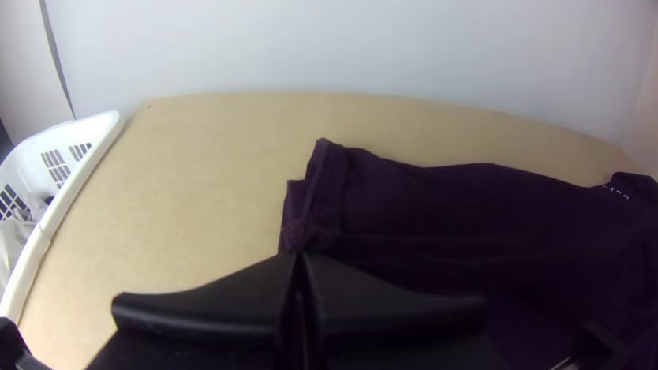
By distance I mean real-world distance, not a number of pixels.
**Between the point at 296,80 and the point at 507,299, how far is it? Round it.**
45 centimeters

**How far from the camera would you say the point at 507,299 is? Round it.**
17 centimeters

**The point at 159,345 or the point at 135,241, which one's closer?**
the point at 159,345

**Tell me if the point at 379,168 is farther away than the point at 235,86. Return a boolean.**
false

**please estimate depth for the point at 238,200
Round it.**
22 centimeters

**What's the depth of the point at 296,80 in this frame? Round it.**
46 centimeters

